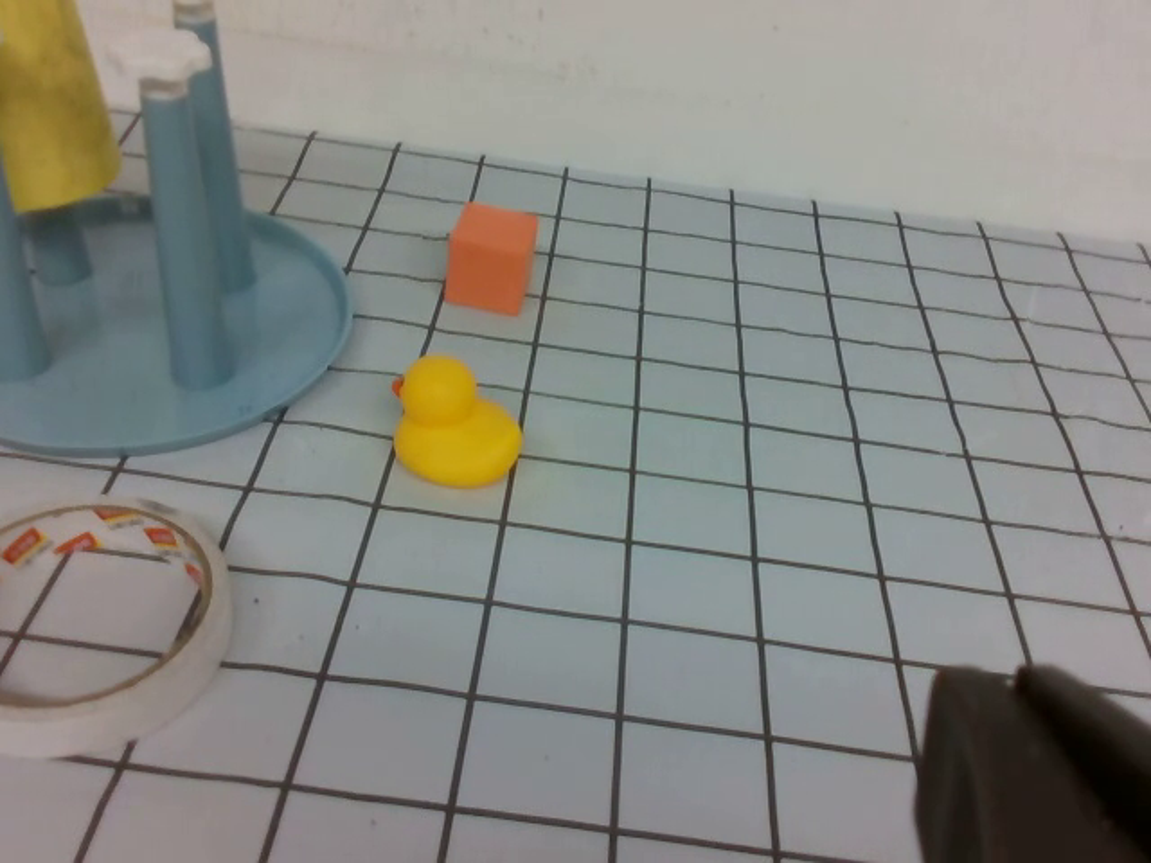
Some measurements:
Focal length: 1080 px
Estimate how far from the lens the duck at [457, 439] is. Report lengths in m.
0.414m
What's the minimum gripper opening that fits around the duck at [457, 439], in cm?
5.4cm
